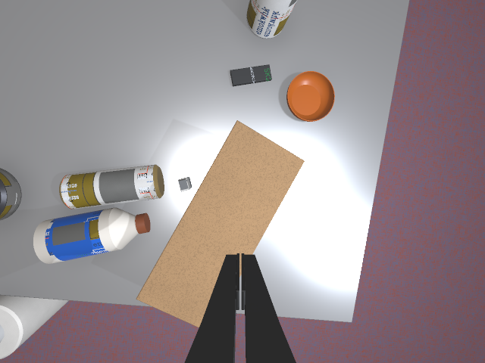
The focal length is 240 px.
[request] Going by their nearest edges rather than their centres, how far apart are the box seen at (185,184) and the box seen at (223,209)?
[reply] 0.4 in
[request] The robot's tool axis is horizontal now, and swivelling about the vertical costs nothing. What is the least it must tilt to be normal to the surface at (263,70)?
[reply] 90 degrees
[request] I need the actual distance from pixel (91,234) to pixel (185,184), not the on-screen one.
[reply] 5.6 in
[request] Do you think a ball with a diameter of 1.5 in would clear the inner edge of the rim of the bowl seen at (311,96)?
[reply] yep
